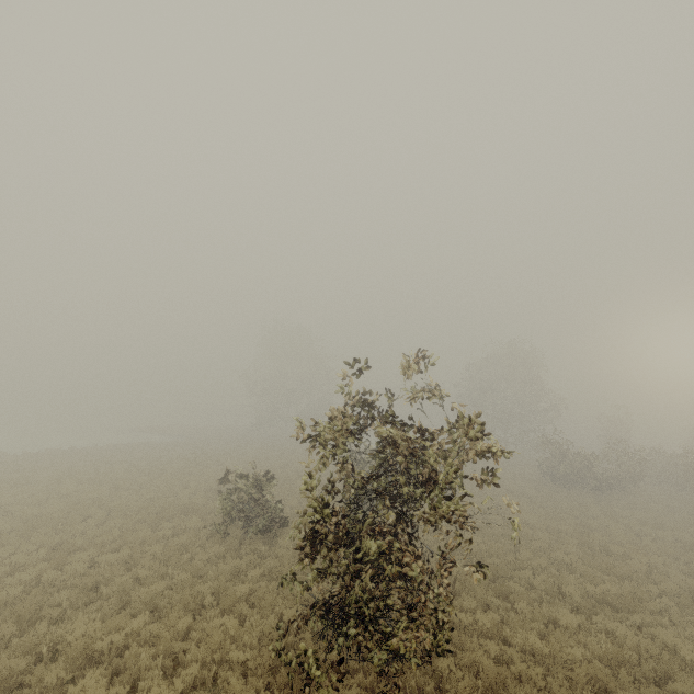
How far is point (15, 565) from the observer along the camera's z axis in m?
11.1

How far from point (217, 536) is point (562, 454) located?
26294mm

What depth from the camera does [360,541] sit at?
648 cm

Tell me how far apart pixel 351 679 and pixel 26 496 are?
19.3 meters

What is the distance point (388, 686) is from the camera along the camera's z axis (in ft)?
18.6

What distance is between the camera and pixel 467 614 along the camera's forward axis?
9.40m

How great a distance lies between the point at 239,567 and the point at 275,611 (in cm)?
272

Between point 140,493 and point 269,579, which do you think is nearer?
point 269,579

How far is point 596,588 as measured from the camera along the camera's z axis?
38.5 ft

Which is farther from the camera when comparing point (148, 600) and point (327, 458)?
point (148, 600)

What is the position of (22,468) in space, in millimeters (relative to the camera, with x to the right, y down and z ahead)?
(-21919, 8334, 23592)

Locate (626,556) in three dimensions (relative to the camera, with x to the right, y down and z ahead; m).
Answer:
(11.82, 8.93, 14.81)

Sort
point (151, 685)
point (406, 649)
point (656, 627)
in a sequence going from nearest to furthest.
point (406, 649) → point (151, 685) → point (656, 627)

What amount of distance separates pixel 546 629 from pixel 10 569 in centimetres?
1599

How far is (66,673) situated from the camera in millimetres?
7183

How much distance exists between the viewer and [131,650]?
7.68m

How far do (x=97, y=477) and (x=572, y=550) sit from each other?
85.2 feet

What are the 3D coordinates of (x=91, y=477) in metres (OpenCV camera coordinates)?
(-15.80, 8.17, 21.60)

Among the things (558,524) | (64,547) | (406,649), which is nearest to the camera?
(406,649)

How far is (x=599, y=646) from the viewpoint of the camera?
8892mm

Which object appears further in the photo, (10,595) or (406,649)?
(10,595)

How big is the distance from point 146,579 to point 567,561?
15.2 metres
